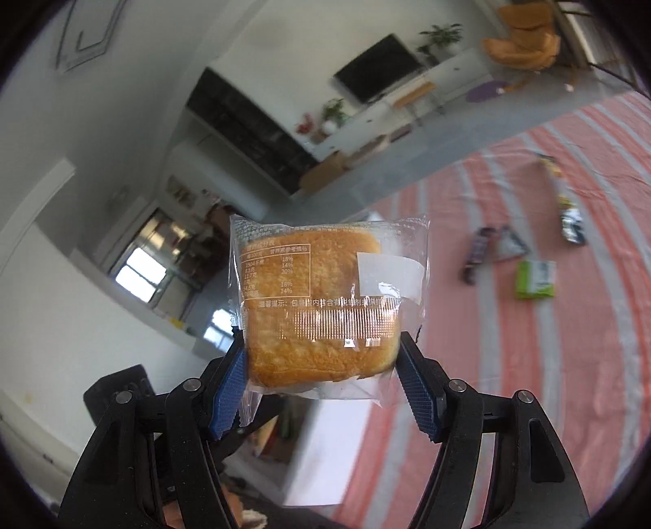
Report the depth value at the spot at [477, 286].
31.3 cm
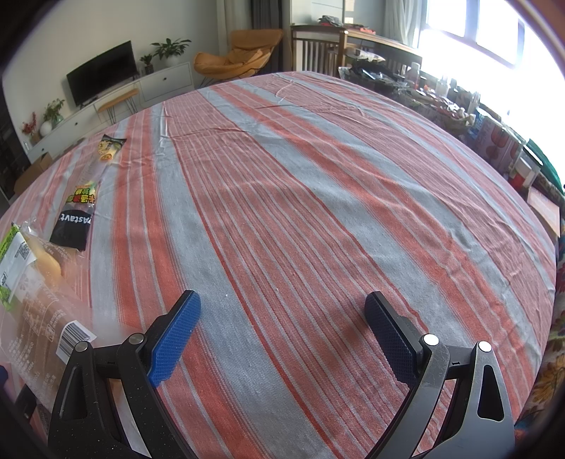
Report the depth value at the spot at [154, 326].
7.4 cm
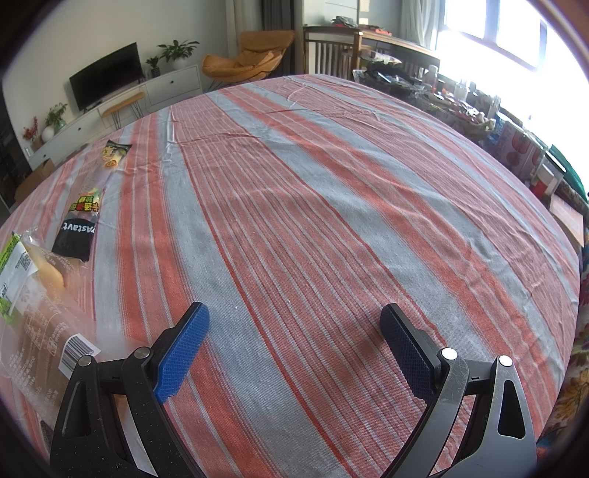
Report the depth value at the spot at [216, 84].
203.0 cm
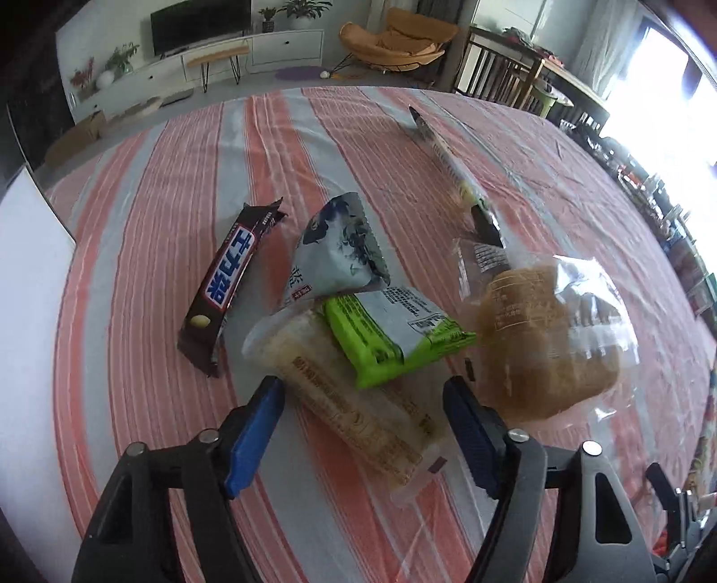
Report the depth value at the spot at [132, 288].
13.5 cm
